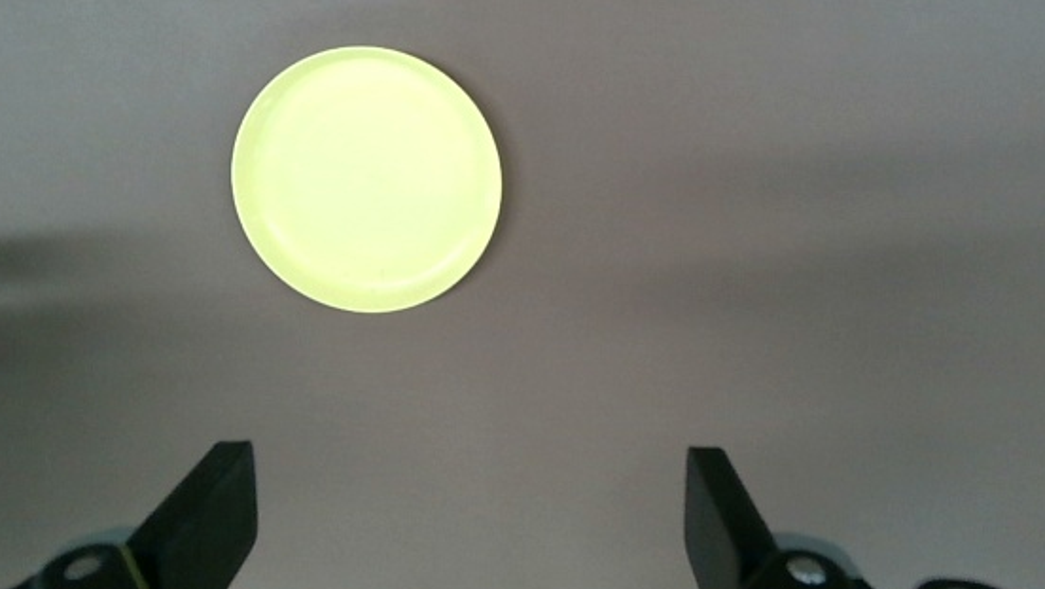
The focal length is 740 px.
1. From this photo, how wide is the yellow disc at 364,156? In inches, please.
approximately 7.5 in
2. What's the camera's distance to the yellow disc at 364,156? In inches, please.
approximately 20.3 in
